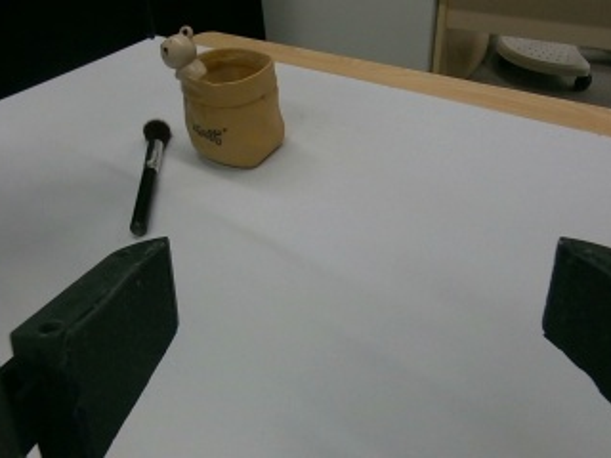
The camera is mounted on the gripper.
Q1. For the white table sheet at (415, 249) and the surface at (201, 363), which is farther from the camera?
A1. The white table sheet at (415, 249) is further.

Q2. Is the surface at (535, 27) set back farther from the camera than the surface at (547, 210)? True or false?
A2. True.

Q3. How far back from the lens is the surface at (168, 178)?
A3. Depth: 35.9 centimetres.

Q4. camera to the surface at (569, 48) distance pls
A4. Maybe 161.5 centimetres.

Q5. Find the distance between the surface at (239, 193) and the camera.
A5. It's roughly 33.3 centimetres from the lens.

